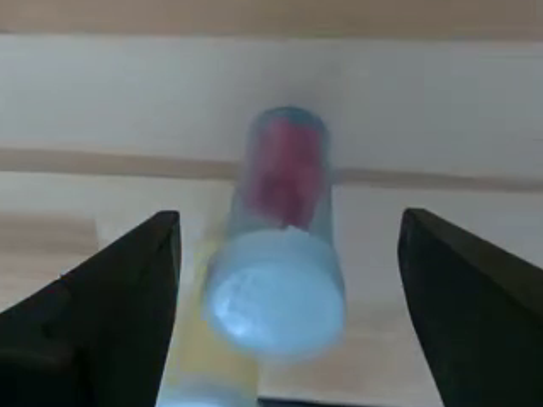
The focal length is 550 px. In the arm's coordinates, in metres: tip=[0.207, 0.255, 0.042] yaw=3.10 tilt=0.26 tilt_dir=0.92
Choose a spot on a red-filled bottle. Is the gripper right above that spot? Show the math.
Red-filled bottle: pixel (275, 239)
Where the gripper would land: (289, 234)
Gap right in the picture: about -0.002 m
Gap up in the picture: about 0.007 m
Picture right, in the arm's axes = (cos(yaw), sin(yaw)) = (cos(3.10), sin(3.10)) = (-0.999, 0.042)
Picture up, in the arm's axes = (-sin(yaw), cos(yaw)) = (-0.042, -0.999)
Move = gap right * picture right + gap up * picture up = -0.002 * (-0.999, 0.042) + 0.007 * (-0.042, -0.999) = (0.002, -0.007) m
Target = tip + move = (0.207, 0.255) + (0.002, -0.007) = (0.209, 0.248) m
Distance to move = sqrt(0.002^2 + (-0.007)^2) = 0.007 m
Lined up (within 0.02 m)? 0.007 < 0.02, so yes
